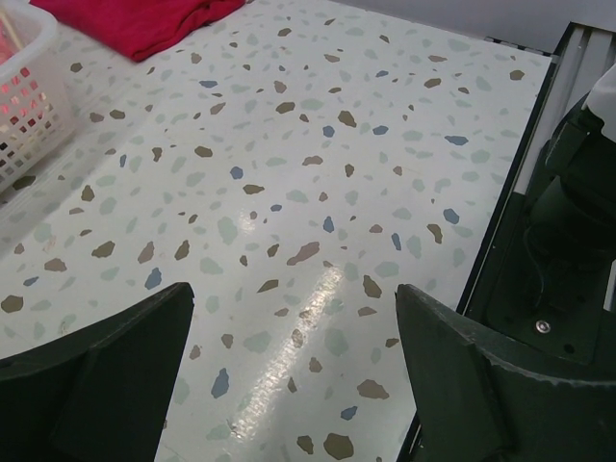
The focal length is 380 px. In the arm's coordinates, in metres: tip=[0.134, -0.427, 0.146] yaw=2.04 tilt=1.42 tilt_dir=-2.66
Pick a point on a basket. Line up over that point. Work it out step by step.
Basket: pixel (37, 120)
Going straight down, the gripper lands at: (314, 373)
Offset right in the picture ≈ -0.248 m
Offset up in the picture ≈ 0.209 m
Picture right, in the arm's axes = (cos(yaw), sin(yaw)) = (cos(2.04), sin(2.04)) = (-0.452, 0.892)
Picture up, in the arm's axes = (-sin(yaw), cos(yaw)) = (-0.892, -0.452)
Move = offset right × picture right + offset up × picture up = -0.248 × (-0.452, 0.892) + 0.209 × (-0.892, -0.452) = (-0.074, -0.316) m
New position = tip + move = (0.134, -0.427) + (-0.074, -0.316) = (0.060, -0.743) m
Distance to move = √((-0.074)² + (-0.316)²) = 0.325 m
Lined up to begin with (within 0.02 m)? 0.325 ≥ 0.02, so no
